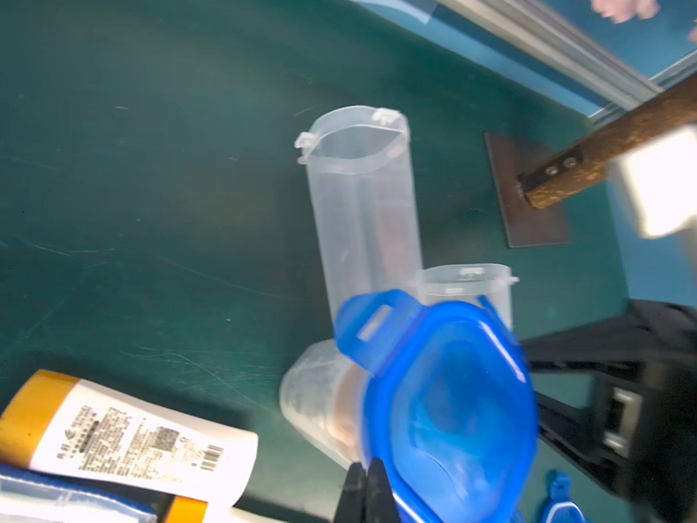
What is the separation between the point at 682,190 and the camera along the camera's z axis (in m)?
0.097

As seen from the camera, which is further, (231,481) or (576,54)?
(576,54)

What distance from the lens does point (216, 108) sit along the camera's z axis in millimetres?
248

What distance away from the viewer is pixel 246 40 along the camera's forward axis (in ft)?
0.891

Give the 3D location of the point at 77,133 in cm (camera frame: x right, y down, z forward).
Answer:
(-16.4, -7.2, 20.6)

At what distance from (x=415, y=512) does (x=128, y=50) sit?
11.87 inches

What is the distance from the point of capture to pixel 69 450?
0.501 feet

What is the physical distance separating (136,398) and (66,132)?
0.506ft

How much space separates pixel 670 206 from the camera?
3.87 inches

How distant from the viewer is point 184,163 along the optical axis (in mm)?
229

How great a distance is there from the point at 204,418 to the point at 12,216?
14.9cm

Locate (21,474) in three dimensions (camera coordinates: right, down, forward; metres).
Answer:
(-0.151, 0.092, 0.146)

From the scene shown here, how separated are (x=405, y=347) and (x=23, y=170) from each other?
0.758ft

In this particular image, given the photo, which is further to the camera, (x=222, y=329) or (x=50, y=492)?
(x=222, y=329)

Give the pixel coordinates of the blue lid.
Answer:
(453, 411)

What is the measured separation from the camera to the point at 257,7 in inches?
11.14

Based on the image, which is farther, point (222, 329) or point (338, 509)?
point (222, 329)

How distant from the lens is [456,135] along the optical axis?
366 millimetres
